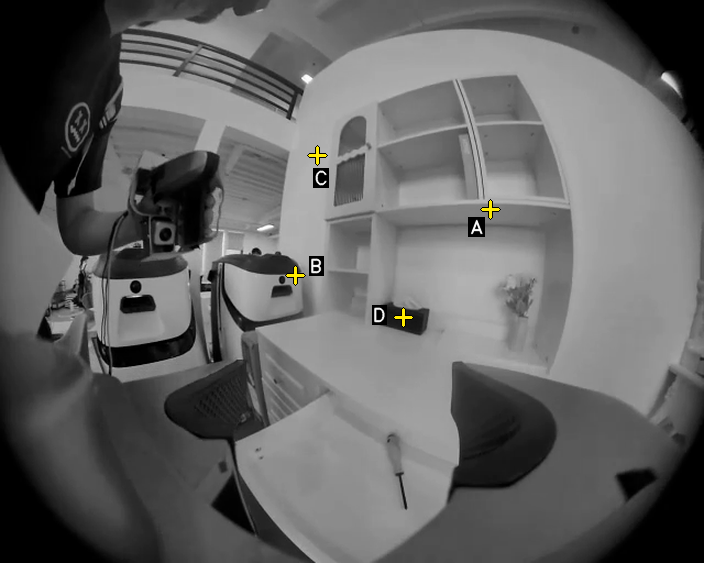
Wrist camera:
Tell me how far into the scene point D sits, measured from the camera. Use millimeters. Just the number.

697

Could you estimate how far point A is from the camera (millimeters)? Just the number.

439

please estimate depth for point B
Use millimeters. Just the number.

1136

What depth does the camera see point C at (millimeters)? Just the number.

1256

